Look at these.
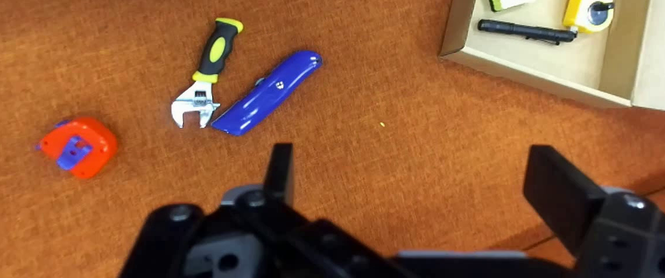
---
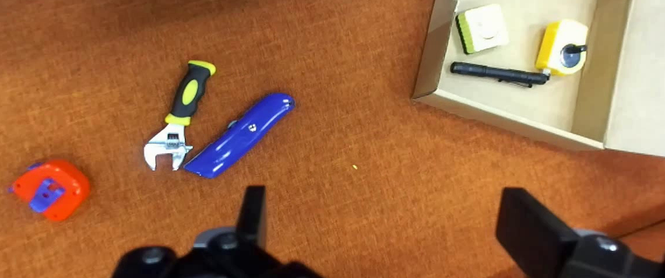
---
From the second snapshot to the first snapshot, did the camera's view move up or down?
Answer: Down.
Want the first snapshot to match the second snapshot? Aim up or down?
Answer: Up.
